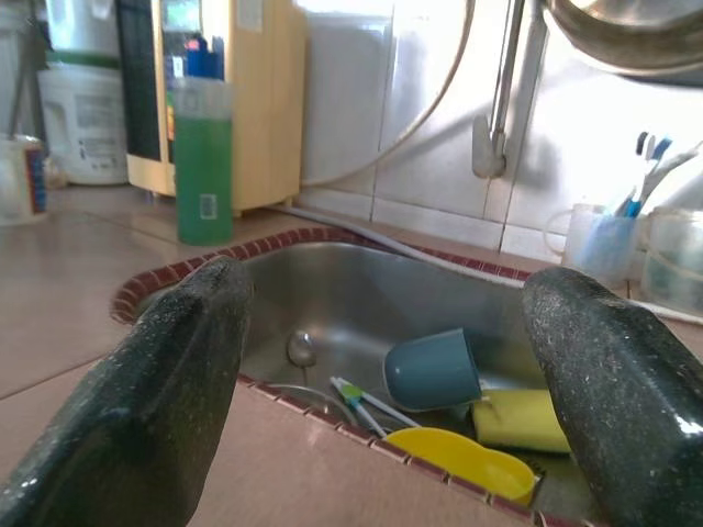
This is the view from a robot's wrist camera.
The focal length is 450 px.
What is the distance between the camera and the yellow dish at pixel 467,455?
That's 14.3in.
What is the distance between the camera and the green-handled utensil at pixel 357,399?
That's 19.9in.
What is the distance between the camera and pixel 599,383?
That's 2.8in.
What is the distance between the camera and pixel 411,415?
That's 19.1in.
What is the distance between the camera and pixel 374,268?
That's 22.4in.
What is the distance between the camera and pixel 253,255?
That's 19.9in.
